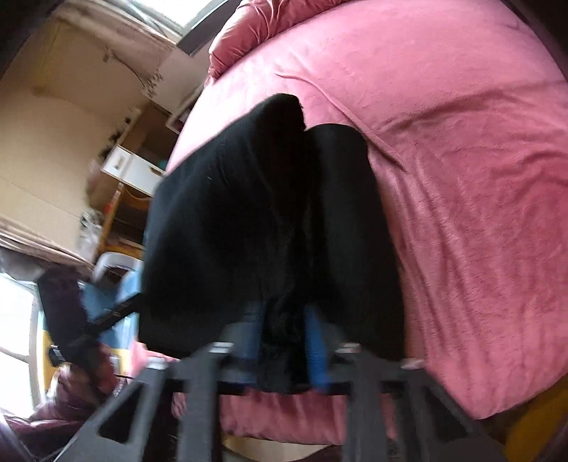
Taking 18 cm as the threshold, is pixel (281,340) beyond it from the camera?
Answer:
No
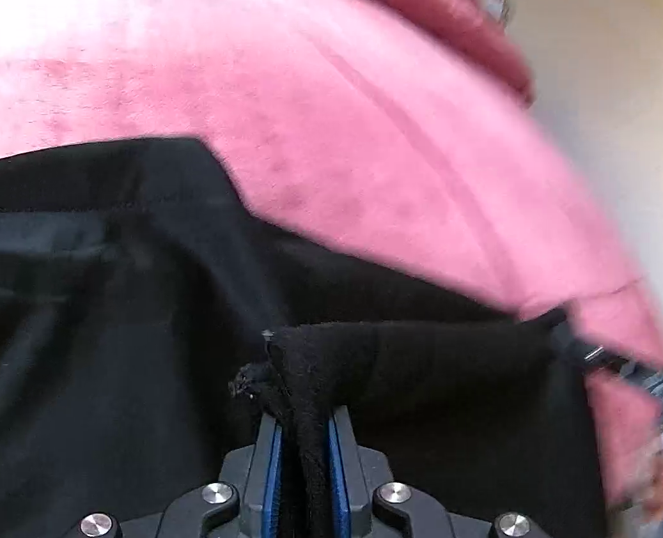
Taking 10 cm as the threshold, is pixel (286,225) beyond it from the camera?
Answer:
Yes
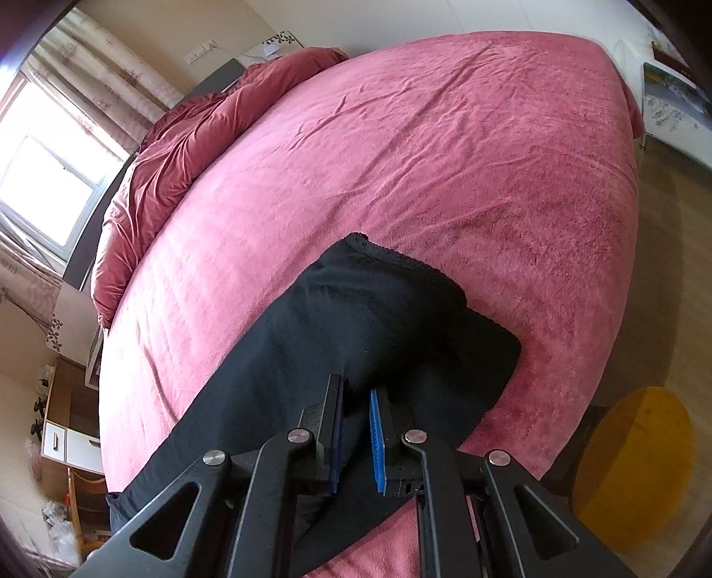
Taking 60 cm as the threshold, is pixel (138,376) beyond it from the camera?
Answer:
No
